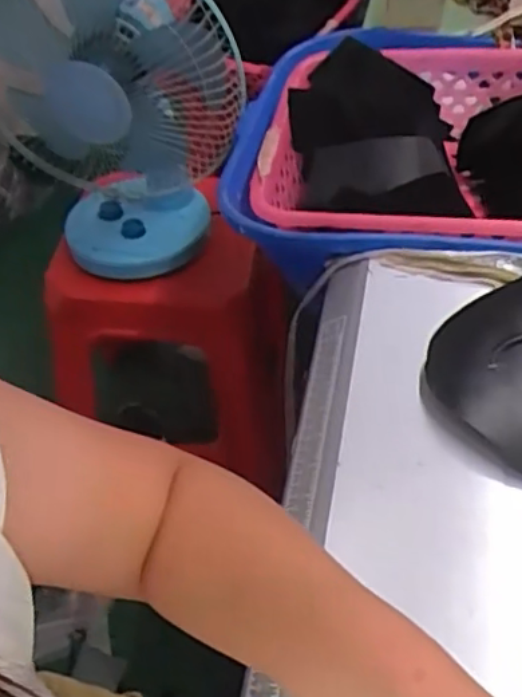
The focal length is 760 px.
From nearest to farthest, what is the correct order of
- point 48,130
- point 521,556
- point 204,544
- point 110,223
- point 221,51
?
point 204,544 < point 521,556 < point 221,51 < point 48,130 < point 110,223

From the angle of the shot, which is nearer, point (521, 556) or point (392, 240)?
point (521, 556)

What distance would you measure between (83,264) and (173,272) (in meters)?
0.125

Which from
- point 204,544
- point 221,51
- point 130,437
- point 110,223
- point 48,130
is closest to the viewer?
point 204,544

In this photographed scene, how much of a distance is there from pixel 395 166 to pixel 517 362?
31.7 cm

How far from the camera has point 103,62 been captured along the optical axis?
0.813m

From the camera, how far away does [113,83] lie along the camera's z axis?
81.0 centimetres

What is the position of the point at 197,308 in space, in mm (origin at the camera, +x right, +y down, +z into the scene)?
(-88, -55, 1046)

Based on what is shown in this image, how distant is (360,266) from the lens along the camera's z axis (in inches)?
26.43

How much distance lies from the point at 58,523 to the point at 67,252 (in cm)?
75.2

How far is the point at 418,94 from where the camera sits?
0.855 metres

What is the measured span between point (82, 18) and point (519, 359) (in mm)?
588

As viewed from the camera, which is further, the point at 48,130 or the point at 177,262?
the point at 177,262

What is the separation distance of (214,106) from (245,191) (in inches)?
5.95

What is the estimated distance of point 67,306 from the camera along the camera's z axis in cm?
109.3

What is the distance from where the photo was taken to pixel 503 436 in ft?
1.740

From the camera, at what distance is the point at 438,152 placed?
797mm

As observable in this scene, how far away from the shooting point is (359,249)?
68.0 cm

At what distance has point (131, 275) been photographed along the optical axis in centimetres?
105.9

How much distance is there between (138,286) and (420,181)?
0.459 metres

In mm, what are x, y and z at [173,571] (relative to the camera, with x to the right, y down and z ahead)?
(-42, 106, 366)

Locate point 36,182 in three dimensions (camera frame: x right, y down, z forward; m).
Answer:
(-0.552, -0.408, 1.870)

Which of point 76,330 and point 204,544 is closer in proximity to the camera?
point 204,544
